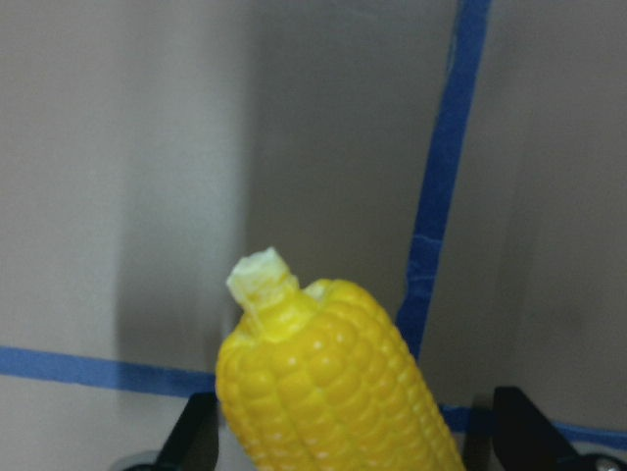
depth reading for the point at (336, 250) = 15 cm
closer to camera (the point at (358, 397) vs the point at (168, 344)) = the point at (358, 397)
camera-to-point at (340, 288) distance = 12 cm
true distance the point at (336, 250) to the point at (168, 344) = 6 cm
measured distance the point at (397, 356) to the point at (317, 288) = 3 cm
